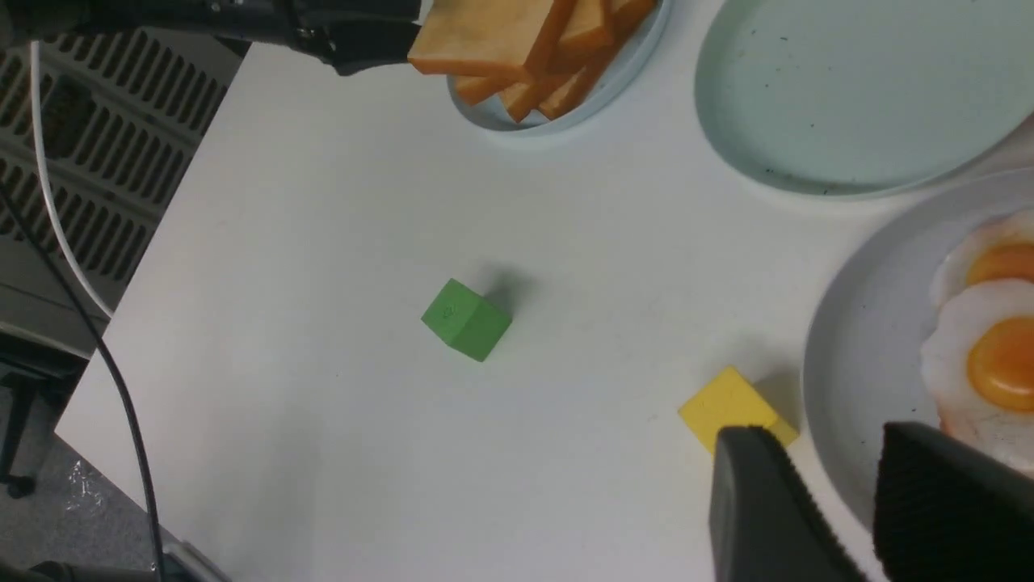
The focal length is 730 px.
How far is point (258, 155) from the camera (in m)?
0.717
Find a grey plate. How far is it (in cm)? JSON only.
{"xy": [874, 320], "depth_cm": 34.7}
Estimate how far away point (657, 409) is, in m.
0.393
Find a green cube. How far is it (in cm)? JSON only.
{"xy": [464, 320], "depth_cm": 44.4}
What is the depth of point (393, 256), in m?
0.556
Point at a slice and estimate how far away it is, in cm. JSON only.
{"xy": [486, 37], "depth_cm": 48.7}
